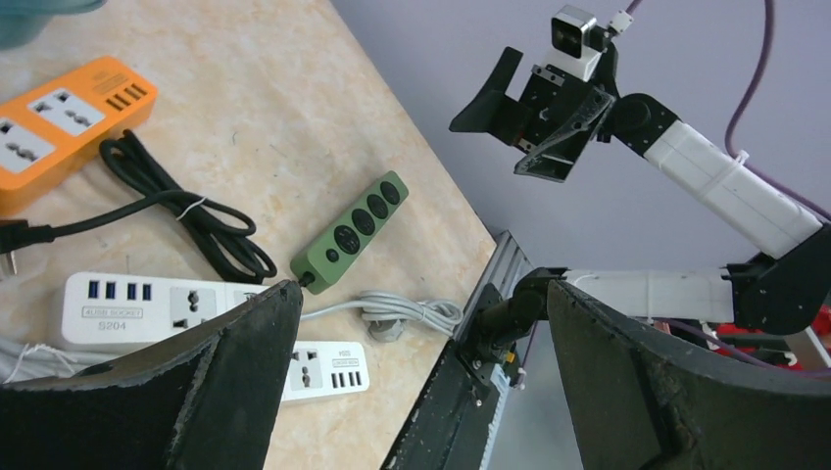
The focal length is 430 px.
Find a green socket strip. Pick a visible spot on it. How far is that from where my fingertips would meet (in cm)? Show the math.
Where the fingertips would meet: pixel (422, 289), depth ≈ 14.9 cm
Green socket strip: pixel (321, 263), depth ≈ 43.7 cm
Forward = object depth - fingertip depth = 43.7 - 14.9 = 28.8 cm
Right of the fingertips ≈ -10.4 cm
Down from the fingertips ≈ 1.1 cm
Total distance = sqrt(forward^2 + right^2 + down^2) = sqrt(28.8^2 + (-10.4)^2 + 1.1^2) = 30.6 cm
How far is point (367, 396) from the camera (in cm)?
44.4
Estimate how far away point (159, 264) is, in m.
0.341
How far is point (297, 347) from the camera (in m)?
0.363
